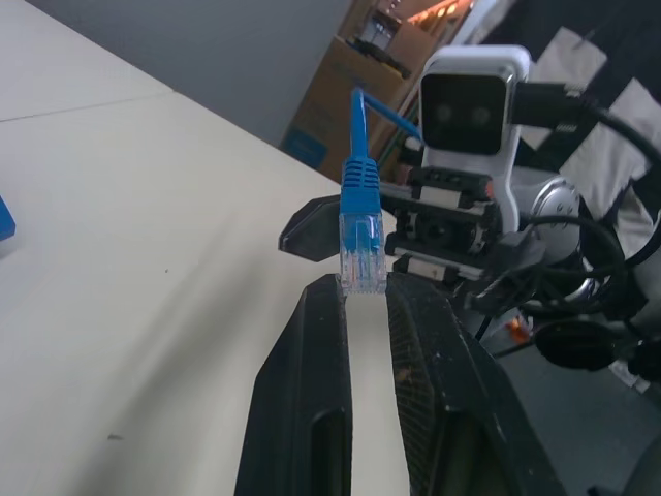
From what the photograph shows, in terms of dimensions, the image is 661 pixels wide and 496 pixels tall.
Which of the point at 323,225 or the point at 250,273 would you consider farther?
the point at 250,273

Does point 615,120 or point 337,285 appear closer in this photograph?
point 337,285

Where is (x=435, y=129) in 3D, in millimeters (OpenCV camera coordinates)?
(49, -57, 192)

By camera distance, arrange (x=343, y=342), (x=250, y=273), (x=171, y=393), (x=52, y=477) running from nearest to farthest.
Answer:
(x=343, y=342), (x=52, y=477), (x=171, y=393), (x=250, y=273)

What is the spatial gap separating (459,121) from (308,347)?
152mm

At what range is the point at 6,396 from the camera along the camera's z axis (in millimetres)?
171

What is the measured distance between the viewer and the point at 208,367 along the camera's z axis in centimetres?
23.5

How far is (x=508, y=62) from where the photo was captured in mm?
167

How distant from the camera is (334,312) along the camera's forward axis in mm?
77

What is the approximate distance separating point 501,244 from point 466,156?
4.6 centimetres

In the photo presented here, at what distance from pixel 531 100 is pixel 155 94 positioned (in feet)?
1.633

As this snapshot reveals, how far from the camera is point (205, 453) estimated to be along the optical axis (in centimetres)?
19.5

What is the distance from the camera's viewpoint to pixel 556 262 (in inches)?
11.28

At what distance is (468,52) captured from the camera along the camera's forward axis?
0.583 ft

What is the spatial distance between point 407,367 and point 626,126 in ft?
0.563

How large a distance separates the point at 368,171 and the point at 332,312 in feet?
0.204

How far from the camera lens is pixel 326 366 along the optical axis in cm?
6.6

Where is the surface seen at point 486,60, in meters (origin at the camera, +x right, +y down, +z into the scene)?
(0.066, -0.080, 0.171)

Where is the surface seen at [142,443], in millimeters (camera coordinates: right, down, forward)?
(-86, 89, 183)

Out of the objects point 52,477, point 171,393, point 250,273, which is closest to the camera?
point 52,477

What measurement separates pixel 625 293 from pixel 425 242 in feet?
0.640

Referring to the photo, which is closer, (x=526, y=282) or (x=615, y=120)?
(x=615, y=120)

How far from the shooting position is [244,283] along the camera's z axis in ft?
1.016
